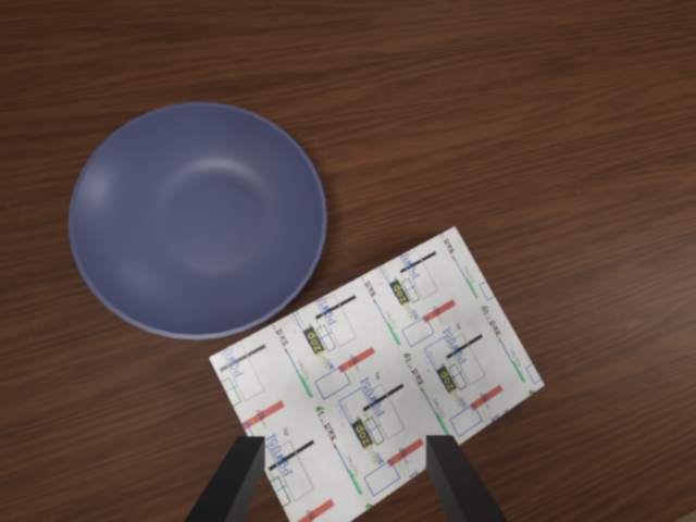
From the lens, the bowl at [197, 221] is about 26 centimetres away.
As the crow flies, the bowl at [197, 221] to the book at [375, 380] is 19 centimetres.
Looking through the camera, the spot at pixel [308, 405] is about 24 centimetres away.
